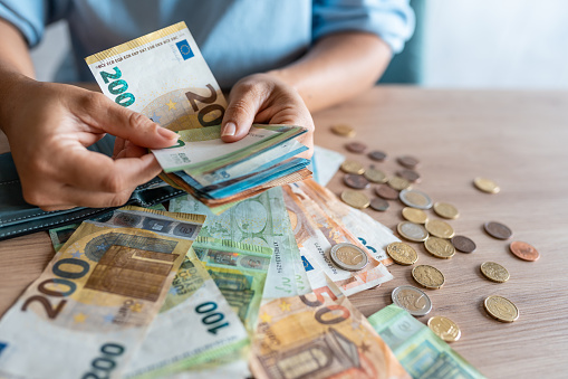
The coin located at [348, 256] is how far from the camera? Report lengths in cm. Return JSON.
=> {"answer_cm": 37.9}
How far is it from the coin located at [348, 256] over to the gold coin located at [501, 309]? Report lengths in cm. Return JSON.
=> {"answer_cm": 9.9}
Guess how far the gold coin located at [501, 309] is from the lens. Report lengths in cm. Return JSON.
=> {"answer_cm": 36.1}
